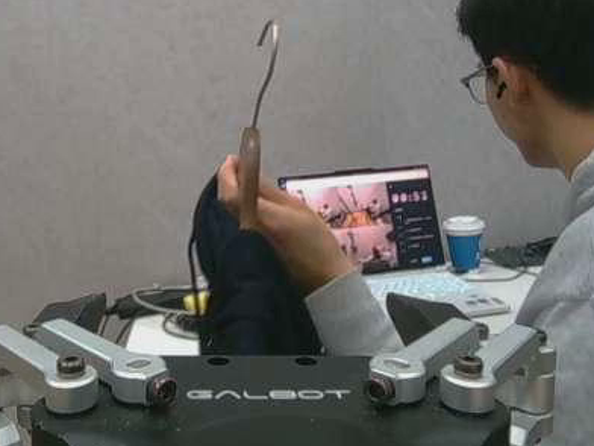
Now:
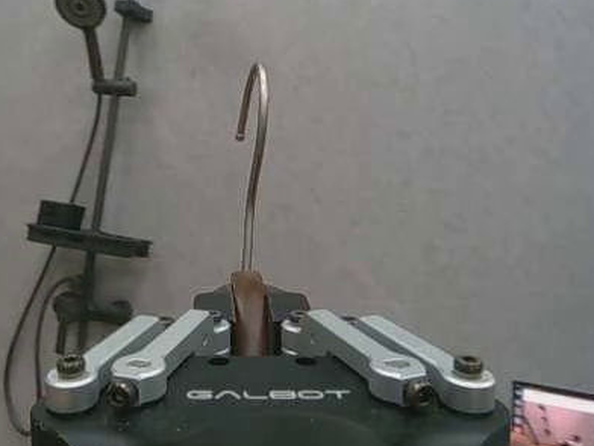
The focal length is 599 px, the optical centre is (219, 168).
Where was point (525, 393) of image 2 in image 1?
[287, 185]
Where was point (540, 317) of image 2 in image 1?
[292, 133]
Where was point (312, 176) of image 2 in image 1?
[91, 56]
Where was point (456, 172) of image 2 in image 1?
[211, 30]
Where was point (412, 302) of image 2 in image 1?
[196, 145]
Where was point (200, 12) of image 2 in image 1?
out of view
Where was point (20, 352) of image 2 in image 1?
out of view
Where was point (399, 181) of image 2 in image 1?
[166, 46]
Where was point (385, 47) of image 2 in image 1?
out of view
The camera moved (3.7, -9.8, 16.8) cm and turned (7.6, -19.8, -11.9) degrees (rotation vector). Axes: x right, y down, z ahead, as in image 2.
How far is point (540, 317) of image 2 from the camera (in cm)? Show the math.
Match in image 1: (292, 133)
Lens distortion: small
Corrected for the turn = (292, 133) rotated by (-7.6, 19.8, 11.9) degrees = (518, 254)
Disparity in y = 254 - 317 = -63 px
Pixels from centre = 254 - 168 = 86 px
Depth = (focal length * move down - pixels from centre * move ahead) / disparity = (599 * (-9.8) - 86 * 16.8) / (-63) = (-5870.2 - 1444.8) / (-63) = -7315 / (-63) = 116.1 cm
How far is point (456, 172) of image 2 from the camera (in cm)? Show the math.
Match in image 1: (211, 30)
Lens distortion: small
Corrected for the turn = (211, 30) rotated by (-7.6, 19.8, 11.9) degrees = (445, 129)
Disparity in y = 129 - 172 = -43 px
Pixels from centre = 129 - 168 = -39 px
Depth = (focal length * move down - pixels from centre * move ahead) / disparity = (599 * (-9.8) - (-39) * 16.8) / (-43) = (-5870.2 - (-655.2)) / (-43) = -5215 / (-43) = 121.3 cm
